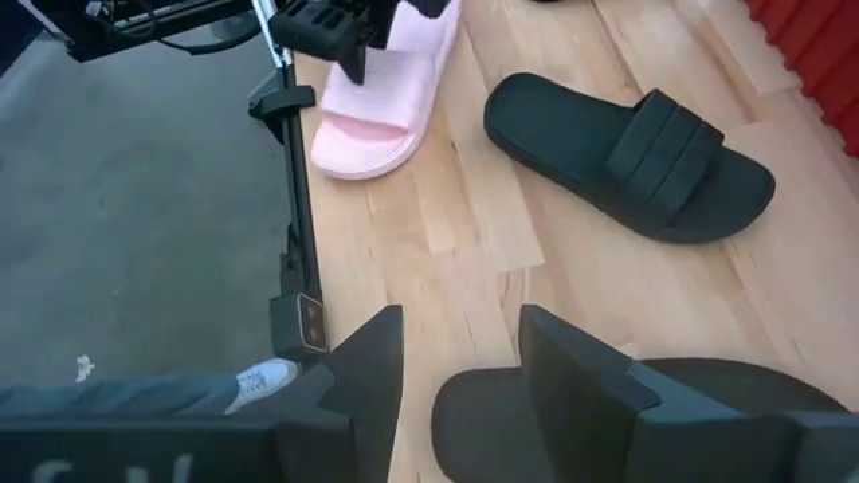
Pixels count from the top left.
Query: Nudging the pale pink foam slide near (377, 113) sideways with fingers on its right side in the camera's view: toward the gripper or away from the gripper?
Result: away from the gripper
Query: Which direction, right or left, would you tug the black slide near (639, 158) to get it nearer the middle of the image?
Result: left
